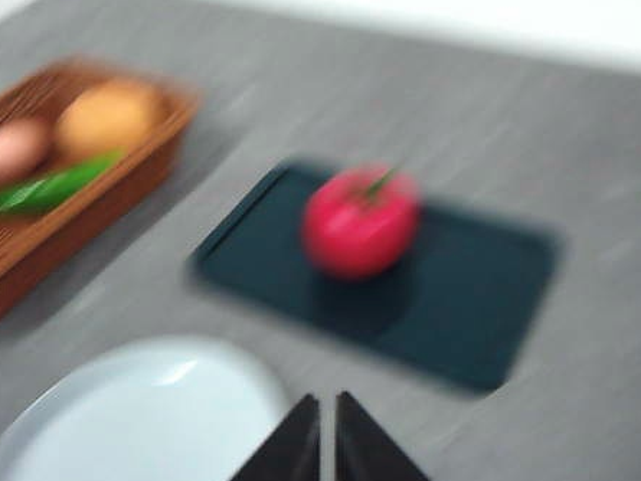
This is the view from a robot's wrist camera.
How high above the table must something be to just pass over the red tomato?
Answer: 7 cm
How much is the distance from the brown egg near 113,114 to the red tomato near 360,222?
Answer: 27 cm
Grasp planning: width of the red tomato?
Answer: 8 cm
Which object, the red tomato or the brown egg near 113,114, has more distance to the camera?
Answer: the brown egg
